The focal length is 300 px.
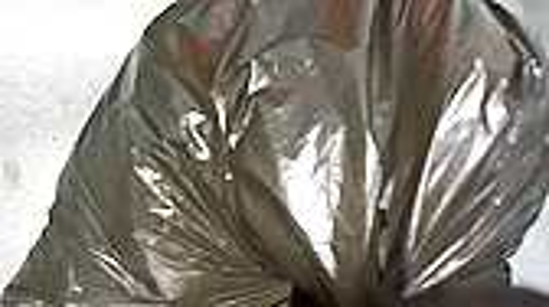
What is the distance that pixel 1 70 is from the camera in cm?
57.5

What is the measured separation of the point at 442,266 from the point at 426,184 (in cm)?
3.6

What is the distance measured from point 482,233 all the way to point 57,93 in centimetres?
74.1

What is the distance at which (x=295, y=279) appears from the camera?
0.125 meters

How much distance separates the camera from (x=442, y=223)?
0.120 metres

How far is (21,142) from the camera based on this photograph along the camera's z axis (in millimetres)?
588

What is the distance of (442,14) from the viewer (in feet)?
0.410

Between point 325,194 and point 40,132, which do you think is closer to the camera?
point 325,194

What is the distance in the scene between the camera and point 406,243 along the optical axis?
119mm

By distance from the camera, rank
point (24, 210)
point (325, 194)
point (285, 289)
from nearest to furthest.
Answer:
point (325, 194) → point (285, 289) → point (24, 210)

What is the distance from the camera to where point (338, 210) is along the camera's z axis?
115 mm

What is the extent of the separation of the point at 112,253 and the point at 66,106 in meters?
0.616

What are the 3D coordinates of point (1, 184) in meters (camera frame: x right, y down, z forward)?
(-0.525, 0.060, 0.570)

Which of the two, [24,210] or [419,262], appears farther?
[24,210]

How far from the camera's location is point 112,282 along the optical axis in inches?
5.53

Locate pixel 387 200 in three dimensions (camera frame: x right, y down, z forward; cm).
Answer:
(4.5, 1.9, 11.8)

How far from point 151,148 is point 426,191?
0.118 metres

